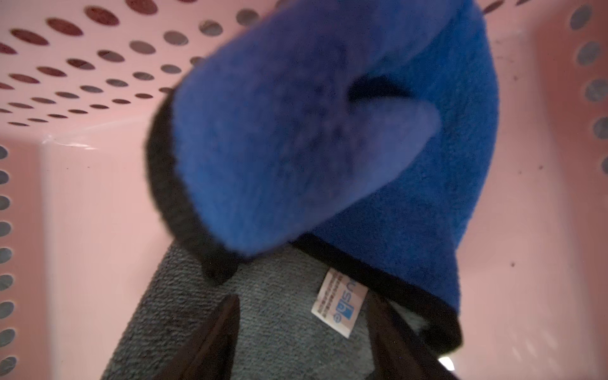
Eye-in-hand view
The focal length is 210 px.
Query: Taking the spot at pixel (479, 325) as the reference, how far behind it is the spot at pixel (86, 200) in depth? No need to be exact. Say it as you would aloud.
Result: Four centimetres.
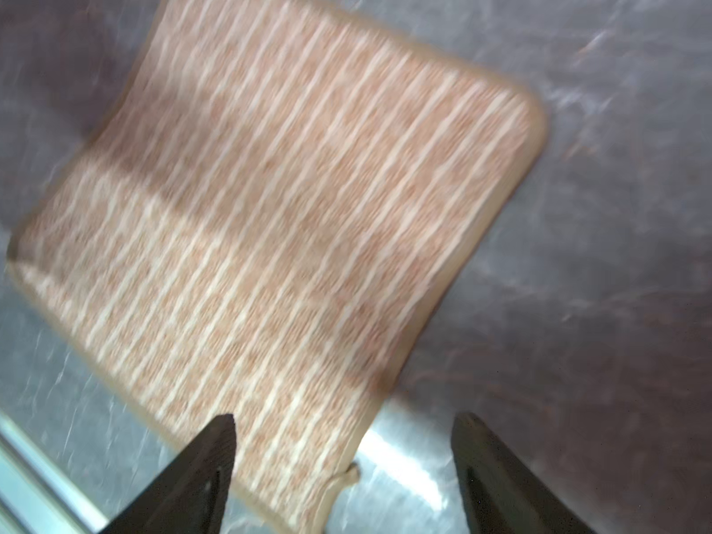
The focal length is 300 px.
Query: Taking the spot at pixel (686, 516) as the reference, how far behind it is the spot at pixel (43, 438) in depth? No need to be exact. Say it as you would aloud.
Result: Five centimetres.
